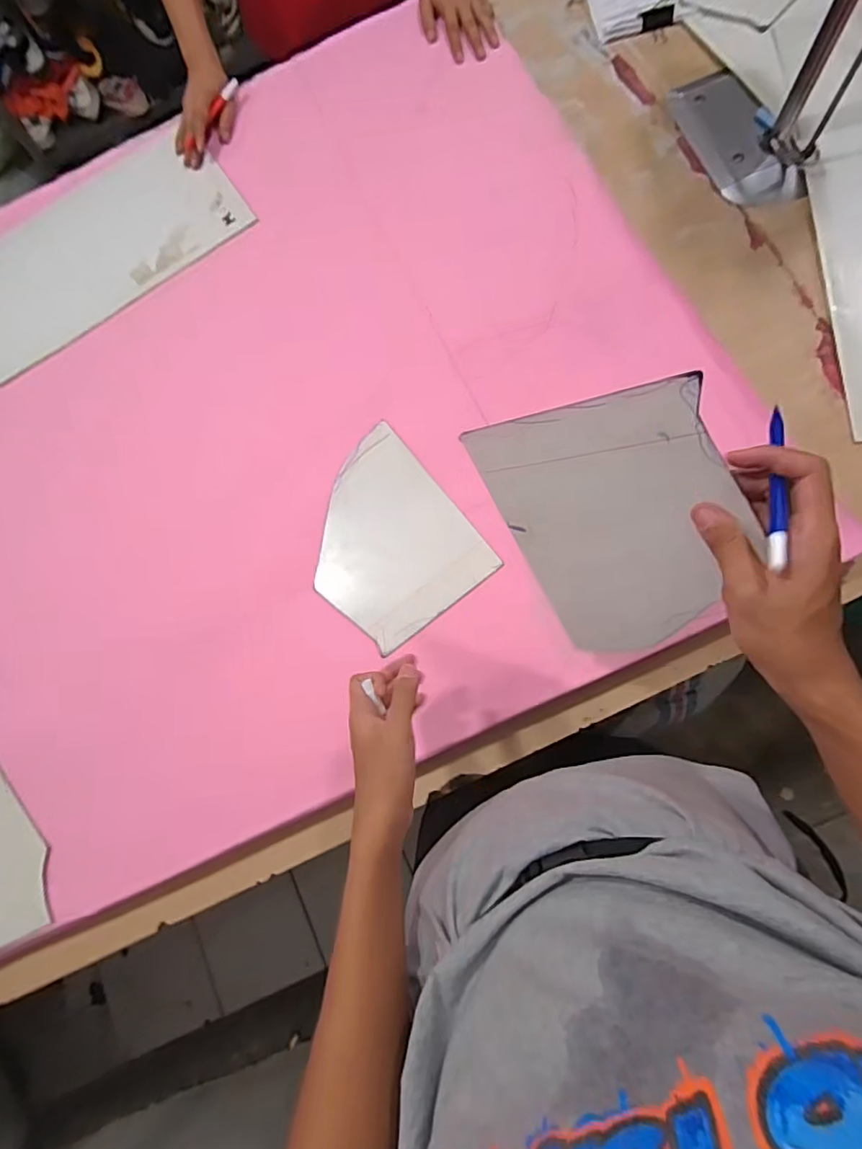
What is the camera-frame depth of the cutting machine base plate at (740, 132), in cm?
78.6
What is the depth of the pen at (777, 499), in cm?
34.8
